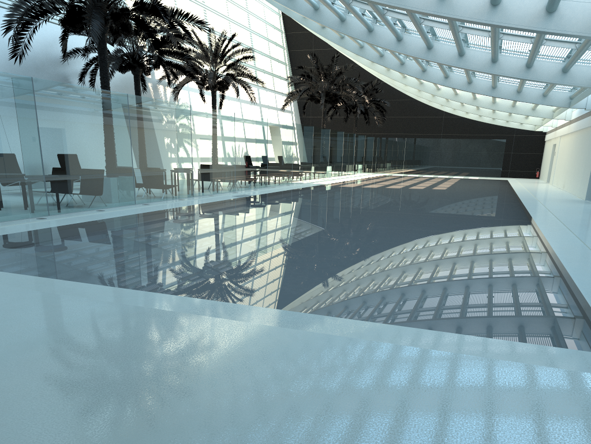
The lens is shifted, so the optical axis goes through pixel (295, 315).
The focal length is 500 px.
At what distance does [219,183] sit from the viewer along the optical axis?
17.0 meters

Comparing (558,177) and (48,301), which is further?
(558,177)

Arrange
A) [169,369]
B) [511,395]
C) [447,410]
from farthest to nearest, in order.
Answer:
1. [169,369]
2. [511,395]
3. [447,410]

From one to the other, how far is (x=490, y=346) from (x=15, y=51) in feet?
44.8

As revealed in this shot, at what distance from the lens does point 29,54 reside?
1738 centimetres

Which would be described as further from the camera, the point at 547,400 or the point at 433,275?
the point at 433,275

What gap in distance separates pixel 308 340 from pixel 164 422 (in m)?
1.52

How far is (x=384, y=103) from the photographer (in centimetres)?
3703

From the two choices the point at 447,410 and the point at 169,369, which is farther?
the point at 169,369

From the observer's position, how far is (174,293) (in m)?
5.26

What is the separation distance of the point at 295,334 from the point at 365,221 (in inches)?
309

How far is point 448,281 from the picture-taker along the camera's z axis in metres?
6.07

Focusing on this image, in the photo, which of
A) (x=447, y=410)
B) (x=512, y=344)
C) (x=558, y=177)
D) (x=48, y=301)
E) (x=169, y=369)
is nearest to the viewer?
(x=447, y=410)

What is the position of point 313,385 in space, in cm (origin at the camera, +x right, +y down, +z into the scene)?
(11, 44, 316)

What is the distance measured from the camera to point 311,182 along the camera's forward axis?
80.9ft

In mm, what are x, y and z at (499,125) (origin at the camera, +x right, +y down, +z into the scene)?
(14898, -13855, 36744)

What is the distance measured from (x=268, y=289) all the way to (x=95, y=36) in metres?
9.21

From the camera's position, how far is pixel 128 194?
503 inches

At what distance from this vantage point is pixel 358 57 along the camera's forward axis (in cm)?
2706

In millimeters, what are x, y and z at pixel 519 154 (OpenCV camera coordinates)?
(16398, -11765, 36798)

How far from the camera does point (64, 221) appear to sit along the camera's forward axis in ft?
32.9

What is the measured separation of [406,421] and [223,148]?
15.7m

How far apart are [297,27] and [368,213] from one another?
33.5 meters
